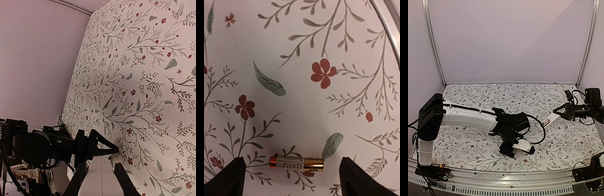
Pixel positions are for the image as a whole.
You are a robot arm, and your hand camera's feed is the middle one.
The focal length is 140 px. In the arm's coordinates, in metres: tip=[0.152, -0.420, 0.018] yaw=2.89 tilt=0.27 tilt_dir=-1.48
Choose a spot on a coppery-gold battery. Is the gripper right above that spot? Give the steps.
Coppery-gold battery: at (296, 163)
Going straight down, the gripper lands at: (294, 153)
Gap right in the image ≈ 0.002 m
Gap up in the image ≈ -0.006 m
Image right, in the arm's axes = (cos(yaw), sin(yaw)) = (cos(2.89), sin(2.89)) = (-0.969, 0.249)
Image up, in the arm's axes = (-sin(yaw), cos(yaw)) = (-0.249, -0.969)
Move = gap right × image right + gap up × image up = 0.002 × (-0.969, 0.249) + (-0.006) × (-0.249, -0.969) = (0.000, 0.006) m
Target = tip + move = (0.152, -0.420) + (0.000, 0.006) = (0.152, -0.414) m
Length of the move = √(0.000² + 0.006²) = 0.006 m
Lined up (within 0.02 m)? 0.006 < 0.02, so yes
